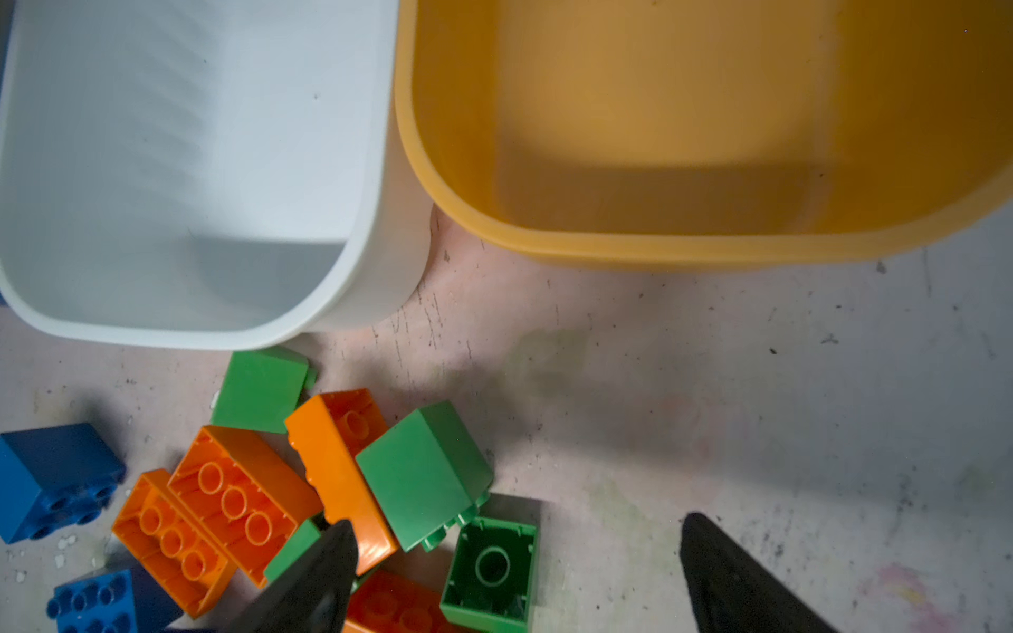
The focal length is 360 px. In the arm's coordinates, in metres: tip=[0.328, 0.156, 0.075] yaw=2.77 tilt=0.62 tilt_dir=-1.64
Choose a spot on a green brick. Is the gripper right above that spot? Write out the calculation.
Green brick: pixel (423, 467)
Spot straight below the gripper: (539, 471)
Gap right in the image: about -0.038 m
Gap up in the image: about 0.007 m
Image right, in the arm's axes = (cos(yaw), sin(yaw)) = (cos(2.77), sin(2.77)) = (-0.932, 0.363)
Image up, in the arm's axes = (-sin(yaw), cos(yaw)) = (-0.363, -0.932)
Move = gap right * image right + gap up * image up = -0.038 * (-0.932, 0.363) + 0.007 * (-0.363, -0.932) = (0.033, -0.020) m
New position = tip + move = (0.328, 0.156) + (0.033, -0.020) = (0.361, 0.136) m
Distance to move = sqrt(0.033^2 + (-0.020)^2) = 0.039 m
Lined up (within 0.02 m)? 0.039 >= 0.02, so no
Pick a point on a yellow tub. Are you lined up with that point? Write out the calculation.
Yellow tub: pixel (617, 133)
Spot straight below the gripper: (539, 471)
Gap right in the image: about 0.037 m
Gap up in the image: about 0.136 m
Image right, in the arm's axes = (cos(yaw), sin(yaw)) = (cos(2.77), sin(2.77)) = (-0.932, 0.363)
Image up, in the arm's axes = (-sin(yaw), cos(yaw)) = (-0.363, -0.932)
Move = gap right * image right + gap up * image up = 0.037 * (-0.932, 0.363) + 0.136 * (-0.363, -0.932) = (-0.084, -0.113) m
New position = tip + move = (0.328, 0.156) + (-0.084, -0.113) = (0.244, 0.043) m
Distance to move = sqrt((-0.084)^2 + (-0.113)^2) = 0.141 m
Lined up (within 0.02 m)? 0.141 >= 0.02, so no
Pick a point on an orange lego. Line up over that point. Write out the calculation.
Orange lego: pixel (248, 497)
Spot straight below the gripper: (539, 471)
Gap right in the image: about -0.126 m
Gap up in the image: about -0.012 m
Image right, in the arm's axes = (cos(yaw), sin(yaw)) = (cos(2.77), sin(2.77)) = (-0.932, 0.363)
Image up, in the arm's axes = (-sin(yaw), cos(yaw)) = (-0.363, -0.932)
Move = gap right * image right + gap up * image up = -0.126 * (-0.932, 0.363) + (-0.012) * (-0.363, -0.932) = (0.122, -0.035) m
New position = tip + move = (0.328, 0.156) + (0.122, -0.035) = (0.450, 0.121) m
Distance to move = sqrt(0.122^2 + (-0.035)^2) = 0.127 m
Lined up already (within 0.02 m)? 0.127 >= 0.02, so no
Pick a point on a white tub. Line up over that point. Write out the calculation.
White tub: pixel (216, 205)
Spot straight below the gripper: (539, 471)
Gap right in the image: about -0.170 m
Gap up in the image: about 0.124 m
Image right, in the arm's axes = (cos(yaw), sin(yaw)) = (cos(2.77), sin(2.77)) = (-0.932, 0.363)
Image up, in the arm's axes = (-sin(yaw), cos(yaw)) = (-0.363, -0.932)
Move = gap right * image right + gap up * image up = -0.170 * (-0.932, 0.363) + 0.124 * (-0.363, -0.932) = (0.113, -0.177) m
New position = tip + move = (0.328, 0.156) + (0.113, -0.177) = (0.441, -0.021) m
Distance to move = sqrt(0.113^2 + (-0.177)^2) = 0.210 m
Lined up already (within 0.02 m)? 0.210 >= 0.02, so no
